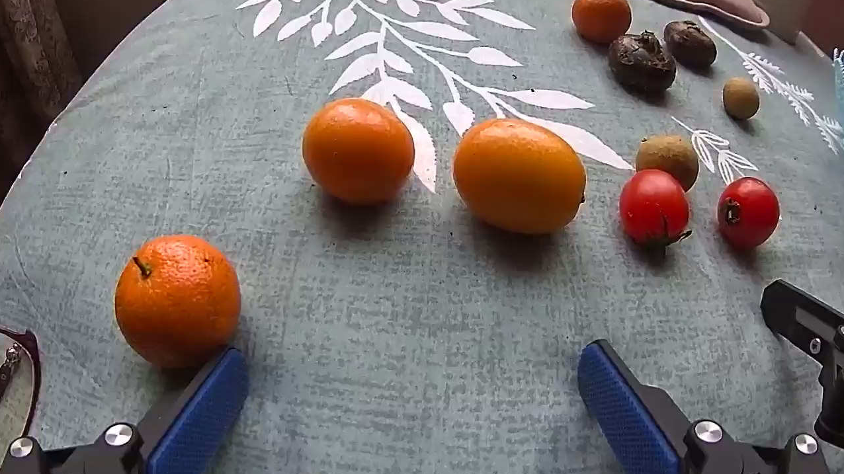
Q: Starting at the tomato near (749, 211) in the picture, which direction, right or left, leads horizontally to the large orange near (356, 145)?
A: left
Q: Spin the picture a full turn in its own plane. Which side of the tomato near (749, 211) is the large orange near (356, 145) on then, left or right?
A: left
